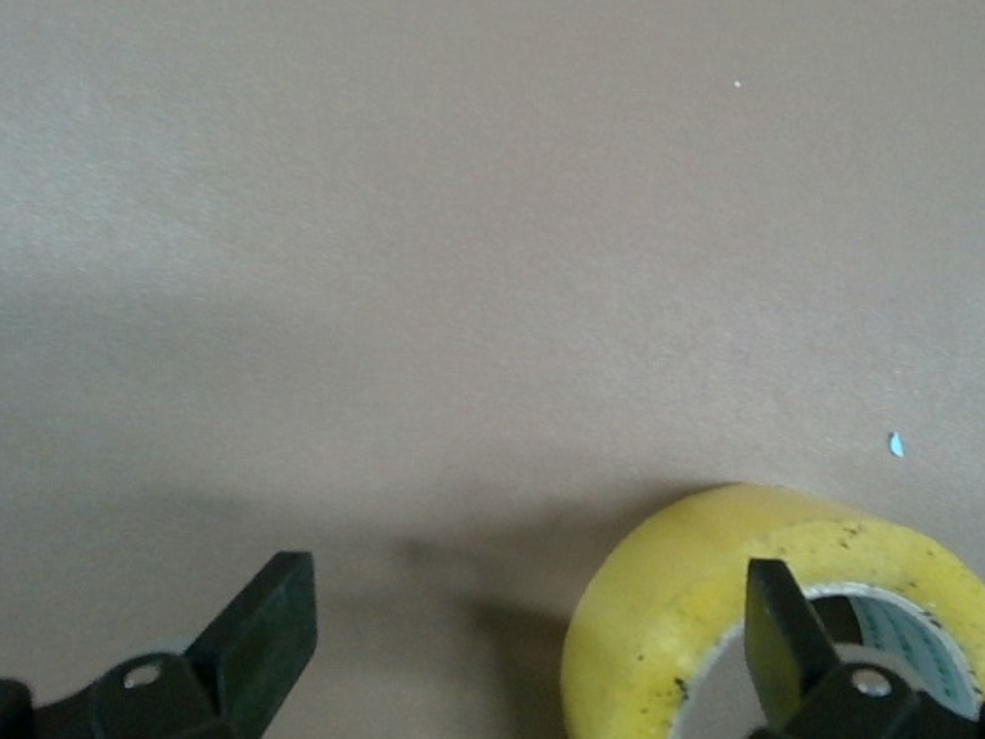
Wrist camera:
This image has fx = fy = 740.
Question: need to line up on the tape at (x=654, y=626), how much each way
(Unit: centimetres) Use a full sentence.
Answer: To line the gripper up with the tape at (x=654, y=626), it should move 2.7 cm right and 0.4 cm down.

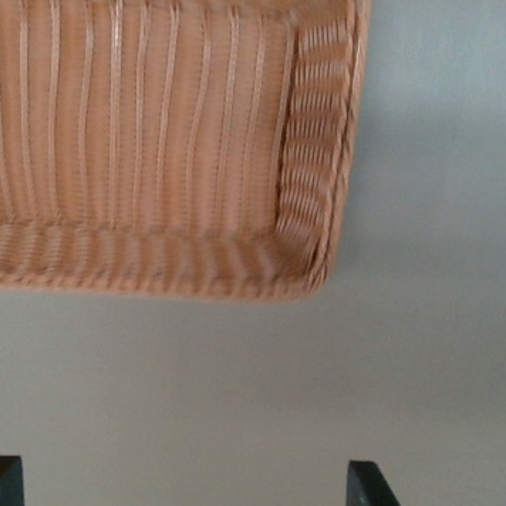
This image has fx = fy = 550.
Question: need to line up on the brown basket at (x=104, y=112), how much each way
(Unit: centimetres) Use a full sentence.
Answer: To line the gripper up with the brown basket at (x=104, y=112), it should move 8.0 cm left and 17.0 cm up.

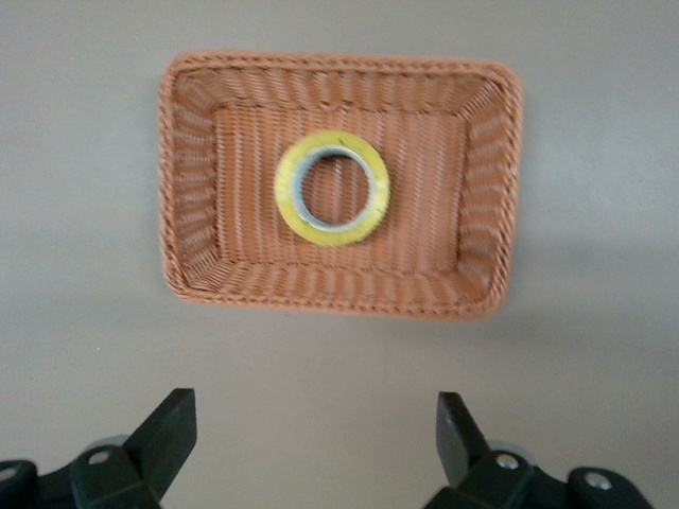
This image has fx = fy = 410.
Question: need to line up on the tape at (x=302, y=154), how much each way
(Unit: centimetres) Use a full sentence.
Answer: To line the gripper up with the tape at (x=302, y=154), it should move 2.9 cm left and 14.4 cm up.

